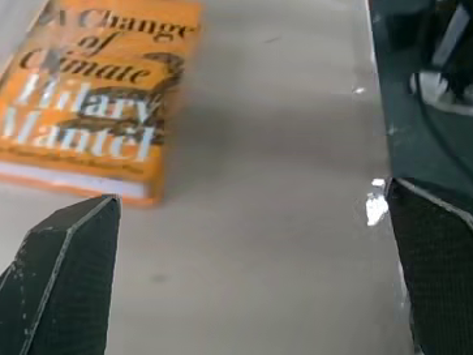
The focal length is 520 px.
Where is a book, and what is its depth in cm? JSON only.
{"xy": [77, 112], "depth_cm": 38.6}
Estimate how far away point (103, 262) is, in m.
0.089
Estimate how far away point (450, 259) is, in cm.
7.7
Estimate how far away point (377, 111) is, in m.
0.472
